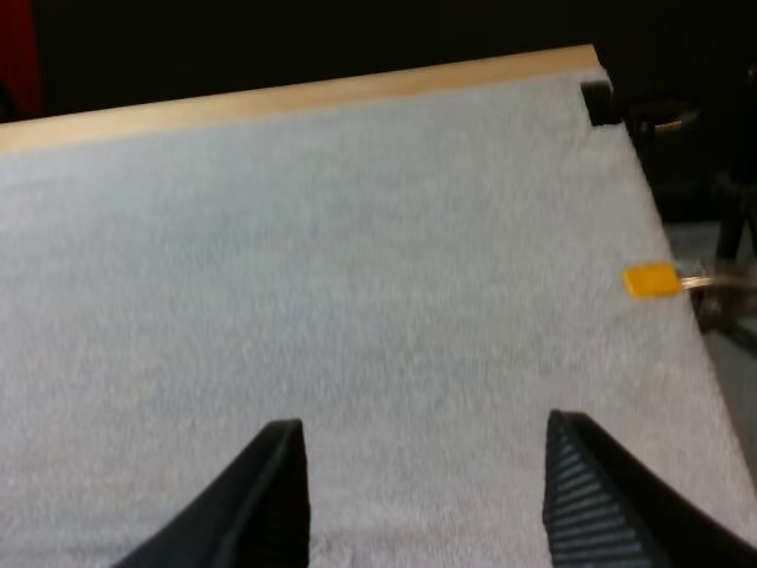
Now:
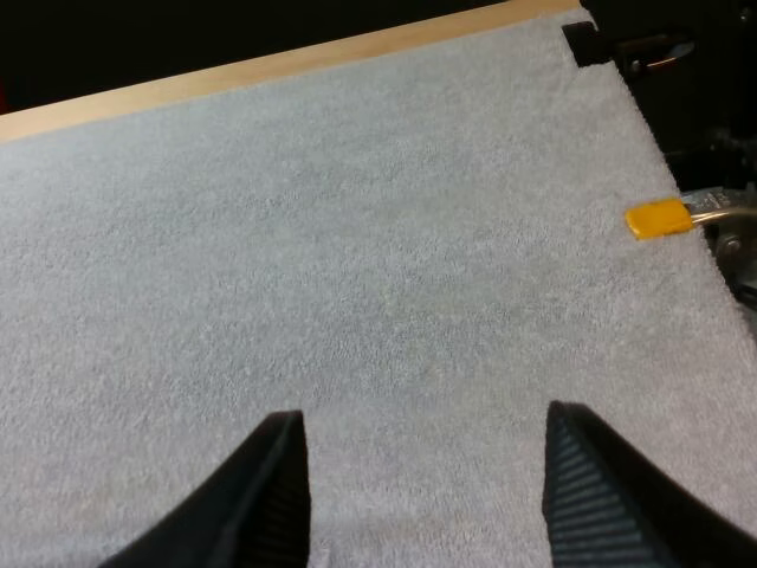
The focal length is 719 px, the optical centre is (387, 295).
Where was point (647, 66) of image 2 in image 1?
[655, 128]
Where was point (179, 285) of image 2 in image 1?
[223, 302]
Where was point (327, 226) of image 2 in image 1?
[357, 259]
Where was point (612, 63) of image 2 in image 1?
[623, 124]
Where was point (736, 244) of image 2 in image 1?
[718, 308]
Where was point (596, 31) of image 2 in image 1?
[611, 91]
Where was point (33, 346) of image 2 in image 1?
[91, 347]
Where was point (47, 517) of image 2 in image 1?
[107, 504]
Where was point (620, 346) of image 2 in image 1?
[609, 394]
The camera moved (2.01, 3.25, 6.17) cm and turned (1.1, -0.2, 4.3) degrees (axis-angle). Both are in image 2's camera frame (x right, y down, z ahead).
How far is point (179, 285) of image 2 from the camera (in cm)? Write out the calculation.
In image 1: (223, 302)
Lens distortion: small
Without the rotation = (223, 302) rotated by (-1.1, 0.2, -4.3) degrees = (227, 328)
Parallax in x = 227 - 179 = 48 px
Pixels from centre = 227 - 387 = -160 px
Depth = (focal length * move right - pixels from centre * move ahead) / parallax = (719 * 2.01 - (-160) * 6.17) / 48 = (1445.19 - (-987.2)) / 48 = 2432.39 / 48 = 50.7 cm
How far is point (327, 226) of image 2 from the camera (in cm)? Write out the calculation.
In image 1: (357, 259)
Lens distortion: small
Without the rotation = (357, 259) rotated by (-1.1, 0.2, -4.3) degrees = (357, 275)
Parallax in y = 275 - 226 = 49 px
Pixels from centre = 275 - 295 = -20 px
Depth = (focal length * move down - pixels from centre * move ahead) / parallax = (719 * 3.25 - (-20) * 6.17) / 49 = (2336.75 - (-123.4)) / 49 = 2460.15 / 49 = 50.2 cm
